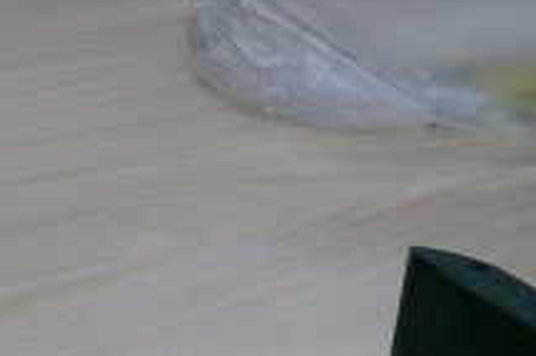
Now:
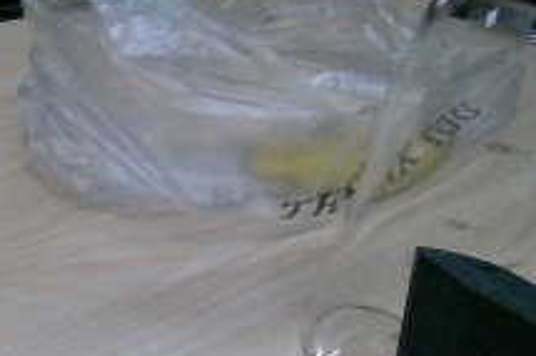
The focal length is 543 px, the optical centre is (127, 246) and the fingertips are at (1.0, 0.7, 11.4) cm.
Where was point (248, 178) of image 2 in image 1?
[490, 91]
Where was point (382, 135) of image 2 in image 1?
out of view
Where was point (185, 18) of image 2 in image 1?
out of view
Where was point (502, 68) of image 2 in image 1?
out of view
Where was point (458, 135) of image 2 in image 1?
out of view
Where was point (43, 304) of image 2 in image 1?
[236, 214]
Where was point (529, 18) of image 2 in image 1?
out of view
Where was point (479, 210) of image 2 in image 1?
out of view
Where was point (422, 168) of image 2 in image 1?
out of view
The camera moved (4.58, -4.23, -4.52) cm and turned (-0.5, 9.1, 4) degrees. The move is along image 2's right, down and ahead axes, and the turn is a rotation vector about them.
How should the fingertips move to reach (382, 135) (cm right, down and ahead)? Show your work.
Same point in image 1: out of view, so can't triangulate
Depth ≈ 16.8 cm
Right of the camera = (x − centre x) × depth ÷ focal length = (382 − 127) × 16.8 ÷ 543 = 7.9 cm
Down from the camera = (y − centre y) × depth ÷ focal length = (135 − 246) × 16.8 ÷ 543 = -3.4 cm
Offset = (right, down, depth) − fingertips = (7.9, -3.4, 16.8) − (1.0, 0.7, 11.4) = (6.9, -4.1, 5.4) cm
If I closed now, would that point be between the fingertips? no
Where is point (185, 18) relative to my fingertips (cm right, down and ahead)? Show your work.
Same point in image 1: out of view, so can't triangulate
Depth ≈ 22.5 cm
Right of the camera = (x − centre x) × depth ÷ focal length = (185 − 127) × 22.5 ÷ 543 = 2.4 cm
Down from the camera = (y − centre y) × depth ÷ focal length = (18 − 246) × 22.5 ÷ 543 = -9.4 cm
Offset = (right, down, depth) − fingertips = (2.4, -9.4, 22.5) − (1.0, 0.7, 11.4) = (1.4, -10.1, 11.1) cm
If I closed now, would that point be between the fingertips? no
